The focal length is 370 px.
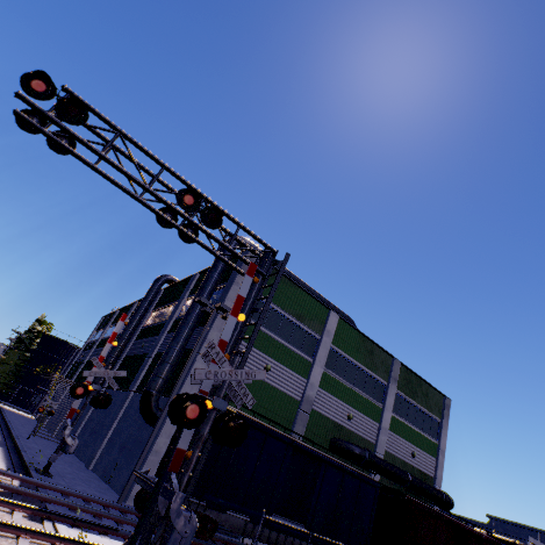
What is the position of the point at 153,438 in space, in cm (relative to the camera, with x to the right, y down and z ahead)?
(-584, 836, 1928)

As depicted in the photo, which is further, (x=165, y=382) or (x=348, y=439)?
(x=348, y=439)

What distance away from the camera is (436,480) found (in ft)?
101

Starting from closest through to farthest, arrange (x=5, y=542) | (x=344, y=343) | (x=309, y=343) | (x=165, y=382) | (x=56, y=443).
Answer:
(x=5, y=542)
(x=165, y=382)
(x=309, y=343)
(x=344, y=343)
(x=56, y=443)

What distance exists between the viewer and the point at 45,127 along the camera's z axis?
31.9ft

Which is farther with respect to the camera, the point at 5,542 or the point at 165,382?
the point at 165,382

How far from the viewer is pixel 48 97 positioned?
878 cm

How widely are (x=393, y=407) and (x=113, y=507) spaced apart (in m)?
22.0

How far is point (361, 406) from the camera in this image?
91.7 feet

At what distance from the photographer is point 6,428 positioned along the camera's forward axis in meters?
30.3

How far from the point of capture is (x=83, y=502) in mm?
14616

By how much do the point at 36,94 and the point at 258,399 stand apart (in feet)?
62.8

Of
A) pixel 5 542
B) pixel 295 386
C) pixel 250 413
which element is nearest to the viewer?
pixel 5 542

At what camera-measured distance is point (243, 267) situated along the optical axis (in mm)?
24040

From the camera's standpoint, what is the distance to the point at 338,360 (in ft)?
90.8

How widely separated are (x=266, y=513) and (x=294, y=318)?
12.1m

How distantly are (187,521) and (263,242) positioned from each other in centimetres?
745

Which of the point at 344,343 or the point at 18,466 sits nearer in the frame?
the point at 18,466

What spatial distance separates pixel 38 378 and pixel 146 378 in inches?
2070

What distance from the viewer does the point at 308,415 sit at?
24680 millimetres

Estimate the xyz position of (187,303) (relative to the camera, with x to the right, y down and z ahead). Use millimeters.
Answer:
(-6426, 2489, 29334)

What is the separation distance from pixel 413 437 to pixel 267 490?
1891cm

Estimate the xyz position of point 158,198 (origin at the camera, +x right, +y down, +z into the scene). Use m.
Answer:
(-3.04, -2.00, 10.24)
